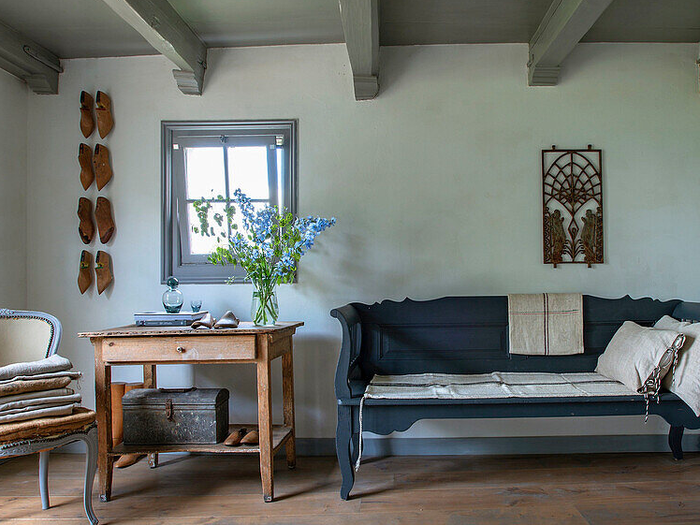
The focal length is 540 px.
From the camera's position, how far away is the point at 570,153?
3473 mm

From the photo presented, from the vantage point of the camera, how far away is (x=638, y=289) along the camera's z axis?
341cm

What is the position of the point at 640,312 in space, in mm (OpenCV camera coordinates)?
(1804, 309, 3259)

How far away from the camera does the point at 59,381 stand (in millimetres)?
2577

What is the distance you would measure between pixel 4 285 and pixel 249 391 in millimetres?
1672

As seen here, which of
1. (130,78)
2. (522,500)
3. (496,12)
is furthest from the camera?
(130,78)

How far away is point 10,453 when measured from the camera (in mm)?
2343

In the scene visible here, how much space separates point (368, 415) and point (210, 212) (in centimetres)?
172

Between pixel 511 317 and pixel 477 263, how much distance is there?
1.42ft

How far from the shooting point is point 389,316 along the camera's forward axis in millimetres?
3342

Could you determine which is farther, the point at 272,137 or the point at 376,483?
the point at 272,137

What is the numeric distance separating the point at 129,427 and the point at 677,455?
321 centimetres

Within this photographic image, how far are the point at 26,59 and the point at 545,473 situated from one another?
3.99 meters

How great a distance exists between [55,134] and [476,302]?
2.99 meters

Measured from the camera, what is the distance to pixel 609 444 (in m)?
3.34

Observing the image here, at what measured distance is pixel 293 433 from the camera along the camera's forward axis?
325 cm

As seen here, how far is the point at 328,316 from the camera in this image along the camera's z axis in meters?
3.54

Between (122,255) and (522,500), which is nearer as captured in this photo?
(522,500)

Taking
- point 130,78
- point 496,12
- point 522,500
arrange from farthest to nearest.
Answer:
point 130,78, point 496,12, point 522,500

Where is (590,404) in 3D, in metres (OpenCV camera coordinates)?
(1.22, 0.72, 2.66)

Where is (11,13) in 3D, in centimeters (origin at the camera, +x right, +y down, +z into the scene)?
(-193, -142, 329)

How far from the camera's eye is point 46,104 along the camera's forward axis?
3.80 metres
